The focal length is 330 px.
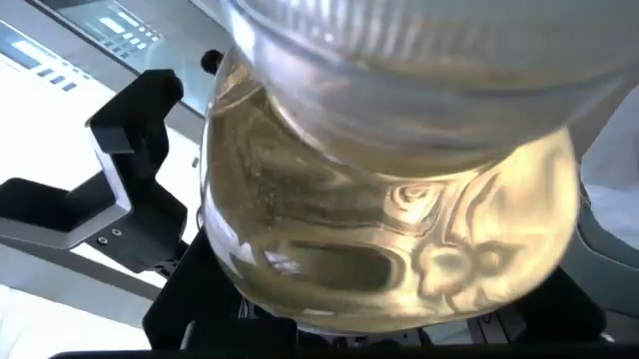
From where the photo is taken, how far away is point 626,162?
1.396 feet

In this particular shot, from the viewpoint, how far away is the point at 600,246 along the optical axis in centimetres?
105.6

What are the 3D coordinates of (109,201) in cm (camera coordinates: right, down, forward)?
(-19.3, 2.3, 29.7)

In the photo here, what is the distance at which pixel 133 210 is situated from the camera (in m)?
0.297

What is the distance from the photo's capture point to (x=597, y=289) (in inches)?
39.00

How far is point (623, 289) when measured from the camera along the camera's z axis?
0.946 meters

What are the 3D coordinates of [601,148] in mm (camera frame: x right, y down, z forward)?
(378, -38, 423)

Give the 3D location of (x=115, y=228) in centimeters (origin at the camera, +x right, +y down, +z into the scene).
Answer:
(-19.7, 5.1, 31.2)

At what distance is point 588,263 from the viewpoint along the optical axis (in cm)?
105.5

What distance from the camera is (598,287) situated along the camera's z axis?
996 mm

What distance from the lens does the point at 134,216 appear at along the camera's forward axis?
0.304m

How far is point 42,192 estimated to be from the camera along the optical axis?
1.071ft
